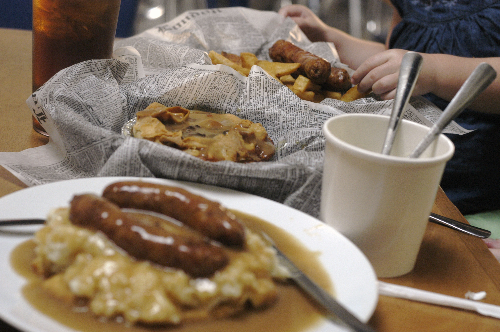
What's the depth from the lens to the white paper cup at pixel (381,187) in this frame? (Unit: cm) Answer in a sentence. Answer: The distance from the camera to the white paper cup at pixel (381,187) is 43.4 cm.
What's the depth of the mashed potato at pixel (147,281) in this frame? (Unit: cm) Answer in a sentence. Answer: The distance from the camera to the mashed potato at pixel (147,281) is 37.0 cm.
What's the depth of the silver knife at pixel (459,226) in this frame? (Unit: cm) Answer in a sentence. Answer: The distance from the camera to the silver knife at pixel (459,226) is 52.9 cm.
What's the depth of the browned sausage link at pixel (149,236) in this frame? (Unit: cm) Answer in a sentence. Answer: The distance from the camera to the browned sausage link at pixel (149,236) is 37.5 cm.
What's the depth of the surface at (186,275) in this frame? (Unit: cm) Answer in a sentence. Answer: The distance from the camera to the surface at (186,275) is 37.5 cm.
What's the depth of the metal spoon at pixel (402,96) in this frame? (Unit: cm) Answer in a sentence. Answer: The distance from the camera to the metal spoon at pixel (402,96) is 49.9 cm.
